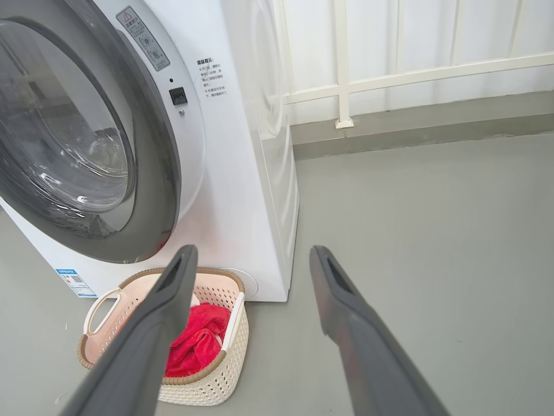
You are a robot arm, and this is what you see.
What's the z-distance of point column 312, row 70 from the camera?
The depth is 131.0 centimetres.
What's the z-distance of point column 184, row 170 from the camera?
The depth is 48.6 centimetres.
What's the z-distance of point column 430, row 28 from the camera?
The depth is 120.8 centimetres.
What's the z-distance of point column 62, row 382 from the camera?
The depth is 55.9 centimetres.
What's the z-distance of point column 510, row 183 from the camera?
The depth is 93.5 centimetres.
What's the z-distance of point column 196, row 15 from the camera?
The depth is 34.9 centimetres.
